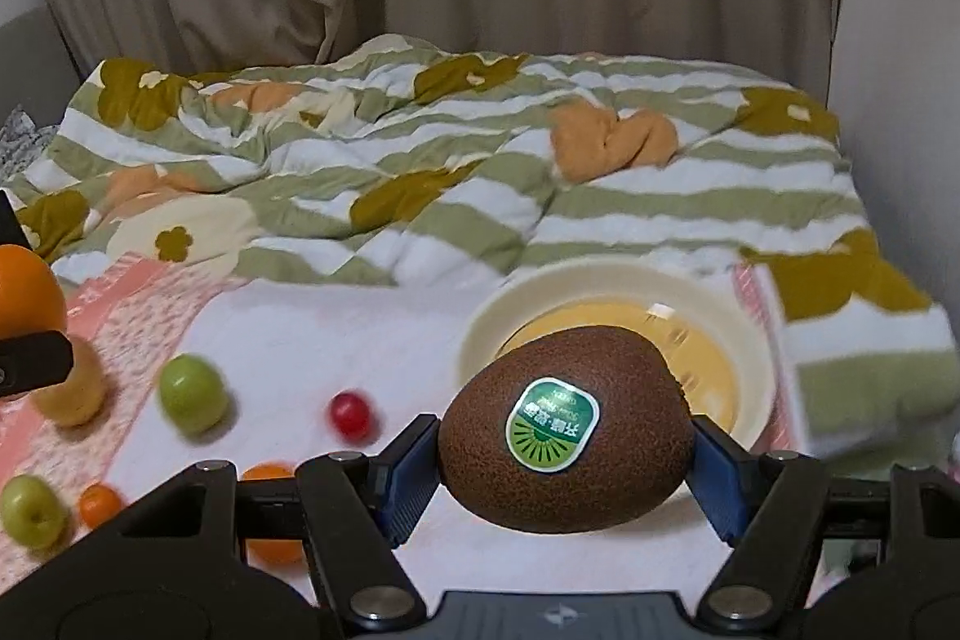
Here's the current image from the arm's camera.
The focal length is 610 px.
(1) If the brown kiwi near (633, 459) and the orange near (271, 555) were swept leftward together in the camera's view, which of the brown kiwi near (633, 459) or the orange near (271, 555) would be at the back, liable to be bumped from behind?
Solution: the brown kiwi
(2) To crop this photo so the orange near (271, 555) is cut out but the brown kiwi near (633, 459) stays in, which side should be trimmed: left or right?
Solution: left
(3) Hit the plate near (715, 348) sideways toward the farthest side edge of the frame. Which way is that, right or left?
Solution: left
(4) Suppose a radar at the camera lens pinged once. Would the echo off the orange near (271, 555) arrive after the echo off the brown kiwi near (633, 459)?
Solution: yes
(5) A list sorted from nearest to farthest from the camera puts the orange near (271, 555) before the brown kiwi near (633, 459). Is that order wrong or correct?
Solution: wrong
